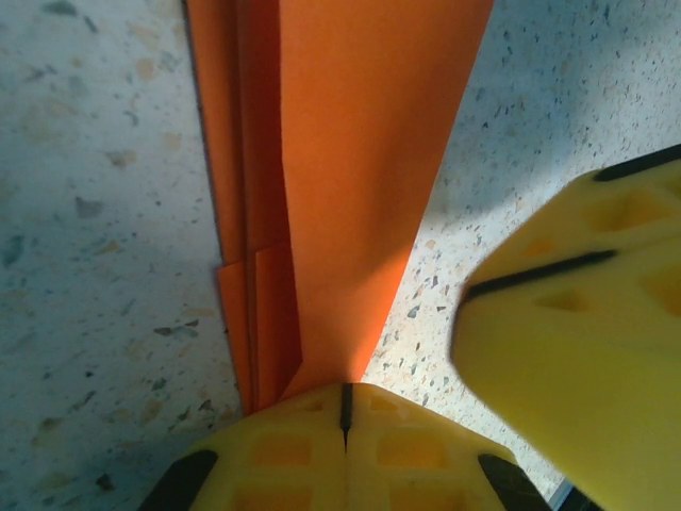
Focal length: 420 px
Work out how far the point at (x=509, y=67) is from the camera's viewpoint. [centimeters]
10.1 centimeters
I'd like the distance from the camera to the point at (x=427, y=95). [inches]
3.0 inches
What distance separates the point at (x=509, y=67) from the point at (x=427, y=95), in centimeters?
3.8 centimeters
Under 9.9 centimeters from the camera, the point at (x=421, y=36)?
Yes
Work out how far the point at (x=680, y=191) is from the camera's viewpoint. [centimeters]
6.7 centimeters
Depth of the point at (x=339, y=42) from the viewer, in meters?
0.061 meters
